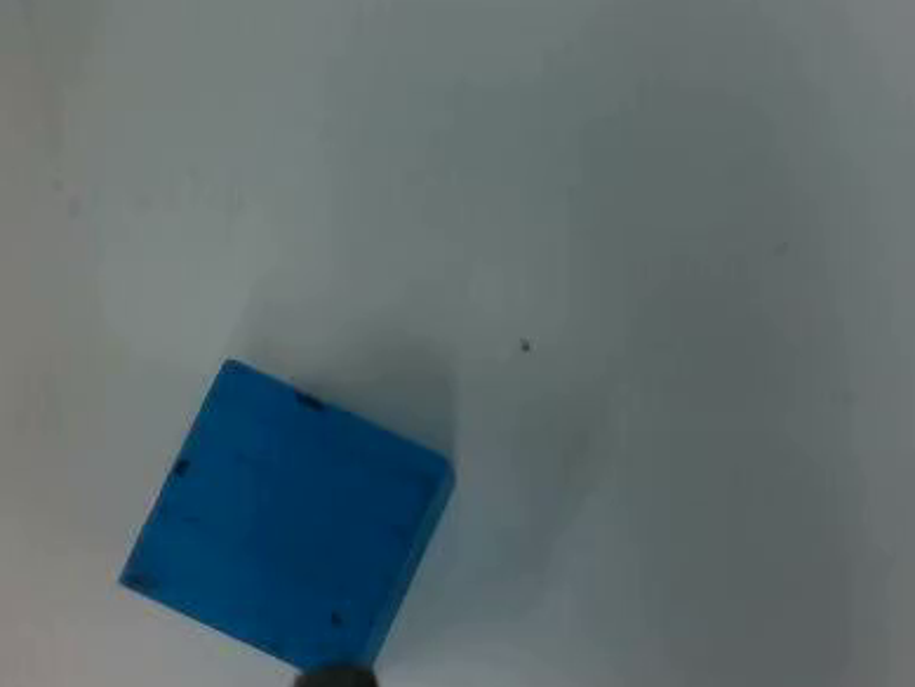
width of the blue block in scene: 5.2 centimetres
